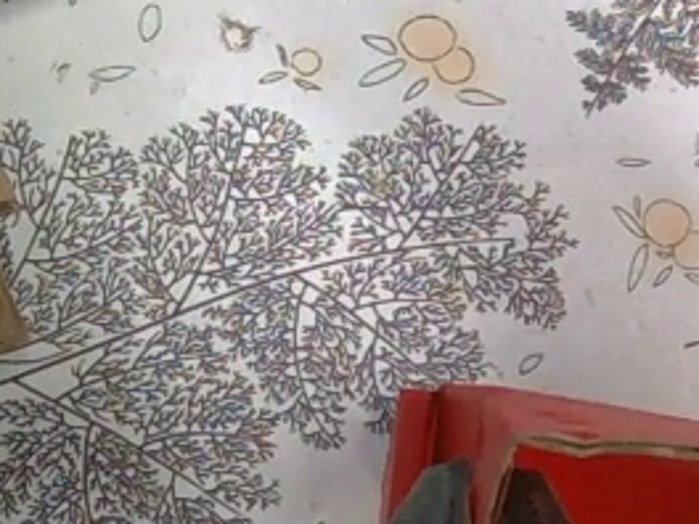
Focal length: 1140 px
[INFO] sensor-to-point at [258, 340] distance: 8.3 inches
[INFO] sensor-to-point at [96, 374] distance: 8.1 inches
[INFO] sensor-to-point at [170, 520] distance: 7.9 inches
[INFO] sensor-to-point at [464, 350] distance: 8.4 inches
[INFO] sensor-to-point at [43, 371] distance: 8.1 inches
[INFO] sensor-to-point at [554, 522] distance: 4.5 inches
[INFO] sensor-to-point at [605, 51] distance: 9.1 inches
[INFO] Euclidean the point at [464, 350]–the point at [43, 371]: 2.9 inches
